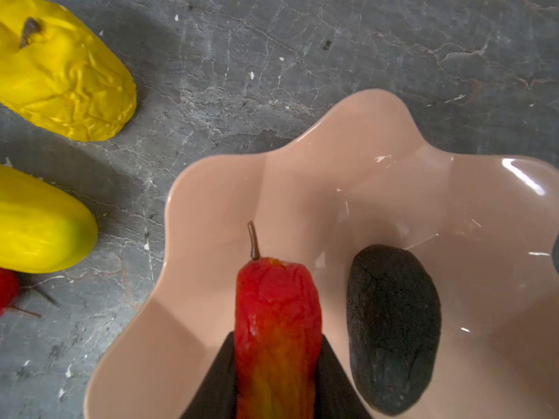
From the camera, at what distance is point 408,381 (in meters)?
0.122

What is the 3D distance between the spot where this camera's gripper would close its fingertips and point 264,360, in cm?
3.4

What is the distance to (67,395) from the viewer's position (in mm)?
162

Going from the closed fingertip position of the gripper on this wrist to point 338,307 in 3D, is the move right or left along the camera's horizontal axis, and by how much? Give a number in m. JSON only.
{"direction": "right", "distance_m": 0.041}

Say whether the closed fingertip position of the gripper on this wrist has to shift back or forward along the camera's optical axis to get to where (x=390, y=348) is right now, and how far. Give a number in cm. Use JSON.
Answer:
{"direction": "forward", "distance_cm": 2.7}

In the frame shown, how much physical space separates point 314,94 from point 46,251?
195 millimetres

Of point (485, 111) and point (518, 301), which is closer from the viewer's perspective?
point (518, 301)

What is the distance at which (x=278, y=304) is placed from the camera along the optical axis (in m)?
0.068

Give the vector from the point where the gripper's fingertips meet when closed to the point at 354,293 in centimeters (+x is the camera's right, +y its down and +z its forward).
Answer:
(4.6, -0.1, 5.0)

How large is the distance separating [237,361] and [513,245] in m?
0.157

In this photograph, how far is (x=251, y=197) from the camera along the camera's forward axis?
0.431ft

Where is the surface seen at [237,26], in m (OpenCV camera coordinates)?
(-0.033, -0.134, 0.182)

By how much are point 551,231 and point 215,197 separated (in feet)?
0.566

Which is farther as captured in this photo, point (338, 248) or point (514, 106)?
point (514, 106)

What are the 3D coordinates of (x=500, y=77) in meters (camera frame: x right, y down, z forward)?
(0.183, -0.102, 0.192)

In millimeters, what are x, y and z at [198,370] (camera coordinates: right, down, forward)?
(-47, 88, 139)

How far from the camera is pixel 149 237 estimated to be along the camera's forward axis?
17.0 cm

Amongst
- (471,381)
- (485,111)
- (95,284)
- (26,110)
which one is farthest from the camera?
(485,111)

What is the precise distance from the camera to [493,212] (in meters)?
0.129

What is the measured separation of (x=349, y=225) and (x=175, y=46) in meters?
0.180

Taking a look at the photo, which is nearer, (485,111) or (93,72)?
(93,72)

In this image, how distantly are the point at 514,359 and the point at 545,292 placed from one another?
1.62 inches

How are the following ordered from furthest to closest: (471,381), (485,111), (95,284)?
(485,111) → (95,284) → (471,381)

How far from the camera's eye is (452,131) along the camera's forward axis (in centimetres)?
18.8

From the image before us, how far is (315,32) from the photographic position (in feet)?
0.609

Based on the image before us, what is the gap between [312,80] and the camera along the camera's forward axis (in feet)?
0.601
